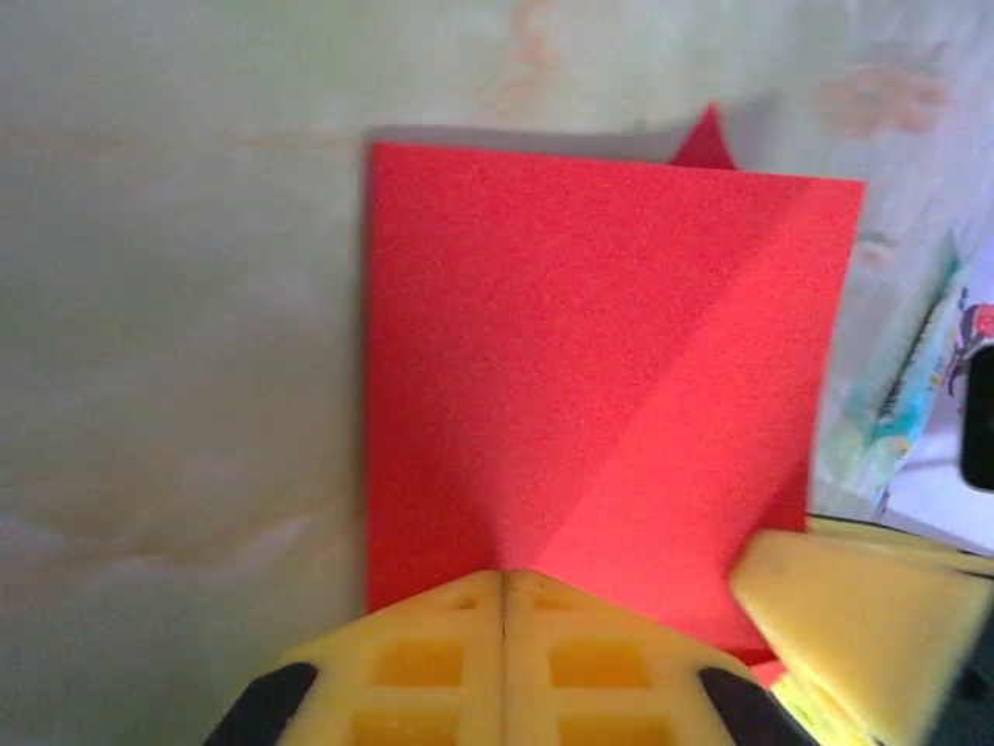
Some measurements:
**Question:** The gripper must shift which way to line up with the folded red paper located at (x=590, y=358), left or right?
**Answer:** right

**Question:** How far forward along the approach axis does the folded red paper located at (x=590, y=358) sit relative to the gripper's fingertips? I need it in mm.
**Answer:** 12

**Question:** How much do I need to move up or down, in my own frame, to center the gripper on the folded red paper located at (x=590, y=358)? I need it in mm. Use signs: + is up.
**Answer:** 30

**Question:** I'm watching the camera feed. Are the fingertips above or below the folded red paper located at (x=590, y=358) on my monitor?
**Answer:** below

